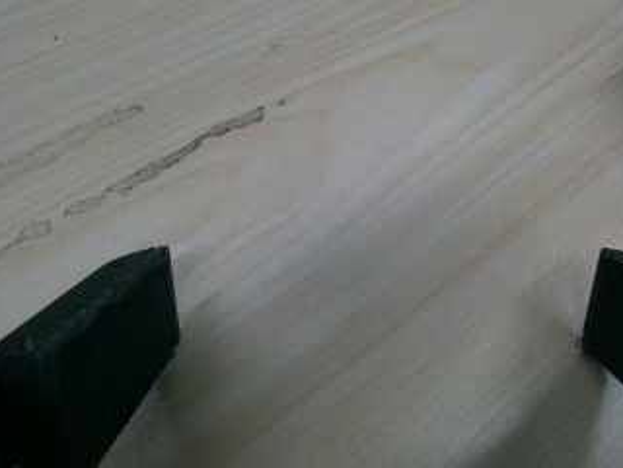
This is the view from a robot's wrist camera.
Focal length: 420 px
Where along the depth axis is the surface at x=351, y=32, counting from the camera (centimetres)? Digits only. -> 14.6
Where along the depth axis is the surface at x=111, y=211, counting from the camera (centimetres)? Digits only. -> 12.0
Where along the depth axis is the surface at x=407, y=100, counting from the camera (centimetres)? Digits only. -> 13.1
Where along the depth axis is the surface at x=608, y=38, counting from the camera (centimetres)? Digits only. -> 13.9
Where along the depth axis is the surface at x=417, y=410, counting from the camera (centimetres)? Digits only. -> 9.3
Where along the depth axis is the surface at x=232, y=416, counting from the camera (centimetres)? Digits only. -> 9.6
